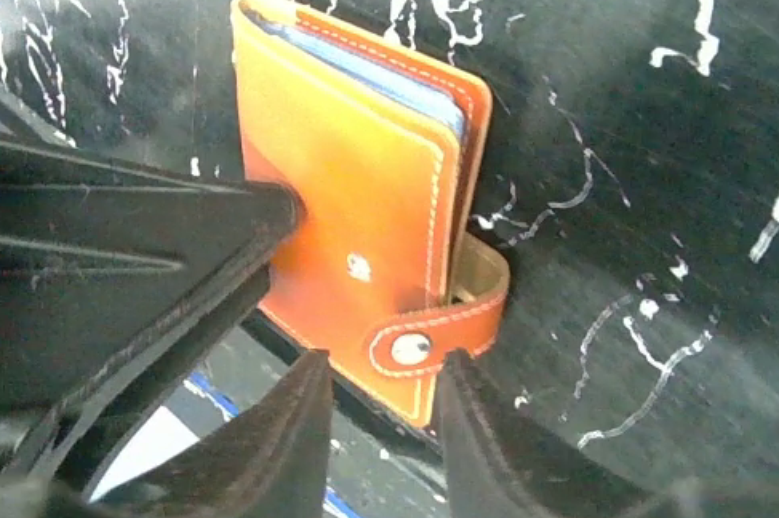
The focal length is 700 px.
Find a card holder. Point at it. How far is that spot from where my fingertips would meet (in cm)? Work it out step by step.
Where the fingertips would meet: pixel (384, 360), depth ~ 14.9 cm
Card holder: pixel (365, 119), depth ~ 15.4 cm
Ahead = object depth - fingertip depth = 15.4 - 14.9 = 0.5 cm
Right of the fingertips ~ -0.4 cm
Down from the fingertips ~ -5.3 cm
Total distance = sqrt(ahead**2 + right**2 + down**2) = sqrt(0.5**2 + (-0.4)**2 + (-5.3)**2) = 5.3 cm
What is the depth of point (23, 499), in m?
0.03
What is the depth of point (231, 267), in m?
0.17
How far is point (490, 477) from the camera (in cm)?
8.0
